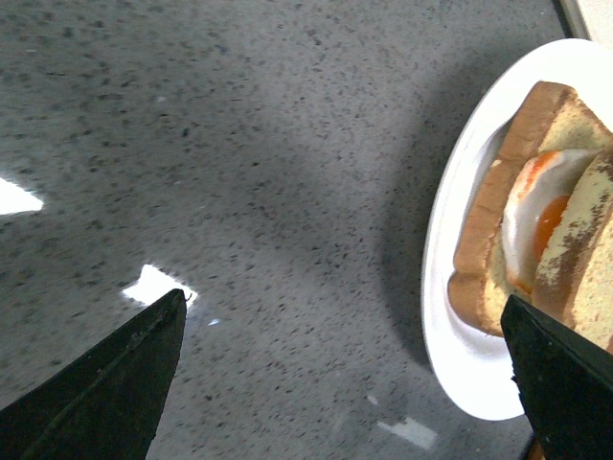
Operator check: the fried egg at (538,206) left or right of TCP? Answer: right
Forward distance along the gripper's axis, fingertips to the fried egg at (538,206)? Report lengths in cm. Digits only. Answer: 9.9
